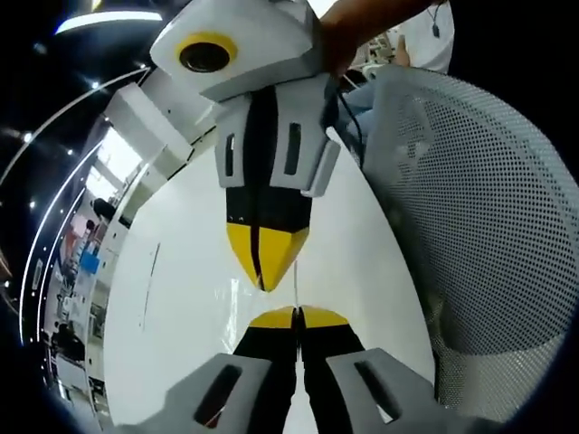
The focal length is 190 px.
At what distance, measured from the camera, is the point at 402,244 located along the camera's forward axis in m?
0.223

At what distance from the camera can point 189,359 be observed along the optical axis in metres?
0.225

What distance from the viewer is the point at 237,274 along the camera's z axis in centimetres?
28.5

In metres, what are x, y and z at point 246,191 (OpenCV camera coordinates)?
(-0.029, -0.016, 0.112)

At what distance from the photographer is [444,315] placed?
14.1 cm

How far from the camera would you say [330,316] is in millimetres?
92

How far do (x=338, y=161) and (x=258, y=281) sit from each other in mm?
267

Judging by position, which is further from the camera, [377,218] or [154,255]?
[154,255]

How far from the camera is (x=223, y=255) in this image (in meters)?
0.325

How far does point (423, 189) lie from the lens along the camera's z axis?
171 mm

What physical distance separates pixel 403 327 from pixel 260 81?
23.4 cm

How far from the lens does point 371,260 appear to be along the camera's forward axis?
0.206 metres

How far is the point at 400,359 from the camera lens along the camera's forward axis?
0.129m

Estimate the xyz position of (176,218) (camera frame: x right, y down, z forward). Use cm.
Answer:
(-37.1, 0.2, 52.2)

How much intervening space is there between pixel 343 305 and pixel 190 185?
25.04 inches

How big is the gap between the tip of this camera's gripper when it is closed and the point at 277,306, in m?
0.122

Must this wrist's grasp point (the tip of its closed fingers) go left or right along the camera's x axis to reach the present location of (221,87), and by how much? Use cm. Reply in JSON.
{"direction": "left", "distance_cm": 3.9}

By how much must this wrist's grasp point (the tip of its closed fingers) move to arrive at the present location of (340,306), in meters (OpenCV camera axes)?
(0.053, 0.048, 0.069)

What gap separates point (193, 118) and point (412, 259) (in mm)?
5128

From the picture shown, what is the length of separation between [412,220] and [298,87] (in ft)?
0.642

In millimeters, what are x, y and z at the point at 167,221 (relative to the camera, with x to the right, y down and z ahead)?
(-432, 15, 548)

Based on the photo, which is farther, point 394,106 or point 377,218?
point 377,218

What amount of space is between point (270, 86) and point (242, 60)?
29mm

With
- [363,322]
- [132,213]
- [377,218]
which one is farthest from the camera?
[132,213]

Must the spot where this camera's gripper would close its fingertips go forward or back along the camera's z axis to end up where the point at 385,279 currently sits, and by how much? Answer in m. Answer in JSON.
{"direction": "forward", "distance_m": 0.061}

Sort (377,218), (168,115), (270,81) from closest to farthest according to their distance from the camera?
(270,81), (377,218), (168,115)
